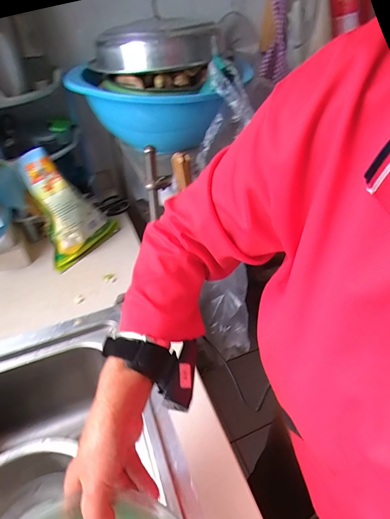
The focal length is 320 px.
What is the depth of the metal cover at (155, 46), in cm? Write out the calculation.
Edge pixels: (95, 45), (216, 34)
True size: about 23.8 cm
Apparent size = sqrt((216 - 95)^2 + (45 - 34)^2) = 121 px
Distance = focal length * true size / apparent size = 320 * 23.8 / 121 = 62.9 cm
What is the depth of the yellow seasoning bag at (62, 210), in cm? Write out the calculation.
Edge pixels: (20, 156), (91, 251)
True size: about 26.7 cm
Apparent size = sqrt((91 - 20)^2 + (251 - 156)^2) = 119 px
Distance = focal length * true size / apparent size = 320 * 26.7 / 119 = 71.8 cm
